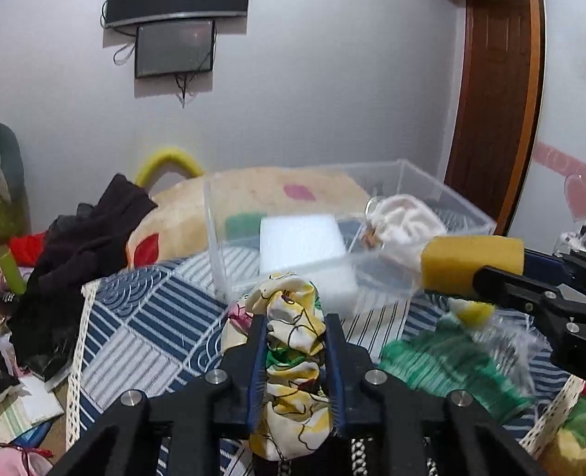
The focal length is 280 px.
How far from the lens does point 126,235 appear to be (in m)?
0.616

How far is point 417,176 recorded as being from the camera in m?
0.320

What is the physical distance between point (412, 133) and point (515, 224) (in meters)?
1.098

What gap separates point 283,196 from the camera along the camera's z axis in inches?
12.32

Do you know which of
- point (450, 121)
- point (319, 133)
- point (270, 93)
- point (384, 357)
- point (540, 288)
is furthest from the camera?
point (450, 121)

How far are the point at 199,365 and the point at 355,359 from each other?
14.7 cm

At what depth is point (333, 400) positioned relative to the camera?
7.6 cm

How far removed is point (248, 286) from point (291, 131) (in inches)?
60.98

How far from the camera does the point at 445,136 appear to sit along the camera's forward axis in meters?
2.037

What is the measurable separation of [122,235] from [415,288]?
0.654m

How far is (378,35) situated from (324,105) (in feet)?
2.106

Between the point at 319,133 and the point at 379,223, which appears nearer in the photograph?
the point at 379,223

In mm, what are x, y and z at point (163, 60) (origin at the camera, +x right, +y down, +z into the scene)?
(-616, -850, 1053)

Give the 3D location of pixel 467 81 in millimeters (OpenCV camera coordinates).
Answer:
(1362, -1254, 1674)

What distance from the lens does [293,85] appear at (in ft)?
4.705

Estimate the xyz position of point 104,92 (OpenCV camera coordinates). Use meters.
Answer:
(-0.936, -0.739, 1.048)

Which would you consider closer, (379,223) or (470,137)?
(379,223)

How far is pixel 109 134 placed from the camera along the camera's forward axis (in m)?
1.165

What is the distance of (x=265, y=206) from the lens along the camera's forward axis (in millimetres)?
311

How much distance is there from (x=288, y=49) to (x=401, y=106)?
90.8 cm

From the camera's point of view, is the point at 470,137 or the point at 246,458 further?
the point at 470,137

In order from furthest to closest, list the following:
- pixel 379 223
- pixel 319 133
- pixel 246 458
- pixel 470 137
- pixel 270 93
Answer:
1. pixel 470 137
2. pixel 319 133
3. pixel 270 93
4. pixel 379 223
5. pixel 246 458

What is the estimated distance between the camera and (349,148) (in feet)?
5.835
